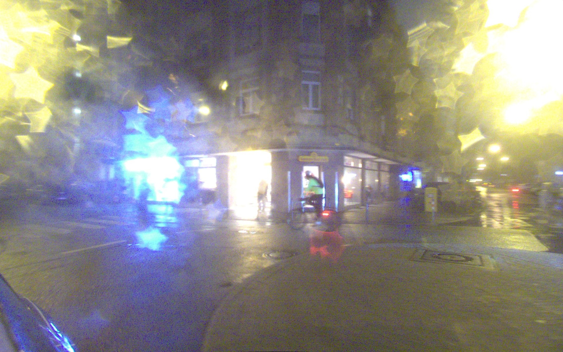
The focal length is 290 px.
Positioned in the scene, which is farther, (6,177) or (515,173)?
(515,173)

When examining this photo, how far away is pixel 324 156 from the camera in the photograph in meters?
14.6

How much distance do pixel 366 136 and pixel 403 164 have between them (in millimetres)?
8926

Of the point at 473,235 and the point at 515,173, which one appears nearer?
the point at 473,235

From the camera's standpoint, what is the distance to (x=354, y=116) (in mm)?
17823

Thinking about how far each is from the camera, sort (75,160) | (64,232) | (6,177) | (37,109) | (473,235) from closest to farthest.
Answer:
(473,235) → (64,232) → (75,160) → (37,109) → (6,177)

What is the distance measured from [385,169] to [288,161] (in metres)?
11.7

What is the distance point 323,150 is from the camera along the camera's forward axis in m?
14.1

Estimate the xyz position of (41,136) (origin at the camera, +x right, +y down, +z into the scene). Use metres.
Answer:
(-25.52, -4.05, 31.69)

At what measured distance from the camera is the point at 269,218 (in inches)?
499

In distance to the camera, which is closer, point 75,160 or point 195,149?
point 195,149

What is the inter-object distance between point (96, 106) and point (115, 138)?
11.1 feet

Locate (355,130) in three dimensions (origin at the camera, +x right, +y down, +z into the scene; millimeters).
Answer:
(4780, -2604, 17763)

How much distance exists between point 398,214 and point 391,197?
444 inches

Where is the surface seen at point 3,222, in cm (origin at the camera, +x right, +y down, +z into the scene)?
(-1193, 199, 1274)

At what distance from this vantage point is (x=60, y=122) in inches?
1129

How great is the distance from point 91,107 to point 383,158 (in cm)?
2358

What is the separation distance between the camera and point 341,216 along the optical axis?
9.05m

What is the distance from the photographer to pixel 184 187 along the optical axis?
60.9ft

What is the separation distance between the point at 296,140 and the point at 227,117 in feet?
14.9

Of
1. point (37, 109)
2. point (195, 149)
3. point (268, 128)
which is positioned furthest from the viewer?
point (37, 109)

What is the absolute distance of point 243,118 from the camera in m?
16.1

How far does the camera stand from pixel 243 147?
1433cm
